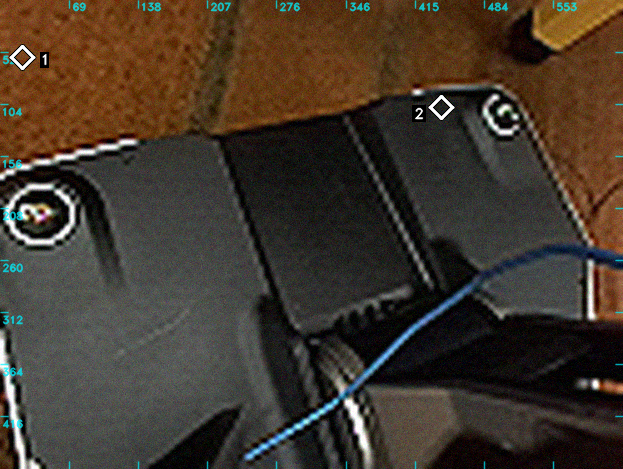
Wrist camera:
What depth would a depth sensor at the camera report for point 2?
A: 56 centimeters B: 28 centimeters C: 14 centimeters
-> A: 56 centimeters
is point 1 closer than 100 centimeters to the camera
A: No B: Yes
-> B: Yes
